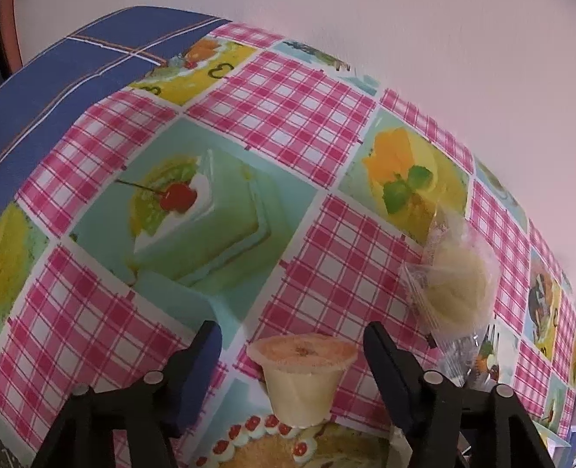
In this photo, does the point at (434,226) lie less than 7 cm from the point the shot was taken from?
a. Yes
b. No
b
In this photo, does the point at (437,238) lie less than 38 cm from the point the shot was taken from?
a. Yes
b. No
a
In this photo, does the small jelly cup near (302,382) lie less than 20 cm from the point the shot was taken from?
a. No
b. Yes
b
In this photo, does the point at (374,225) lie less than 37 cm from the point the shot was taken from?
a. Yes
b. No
a
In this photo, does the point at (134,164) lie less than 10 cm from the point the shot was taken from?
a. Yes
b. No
b
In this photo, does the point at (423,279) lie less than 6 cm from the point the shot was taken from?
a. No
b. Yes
a
